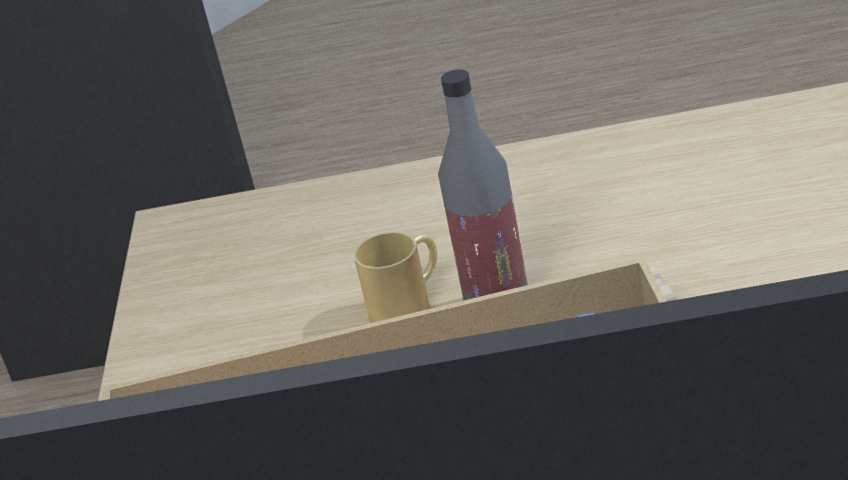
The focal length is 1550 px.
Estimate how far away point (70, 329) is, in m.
2.96
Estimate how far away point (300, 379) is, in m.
0.89
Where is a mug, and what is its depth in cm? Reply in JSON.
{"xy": [394, 274], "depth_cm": 174.2}
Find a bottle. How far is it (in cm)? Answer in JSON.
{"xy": [477, 199], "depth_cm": 166.1}
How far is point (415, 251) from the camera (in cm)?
175.6
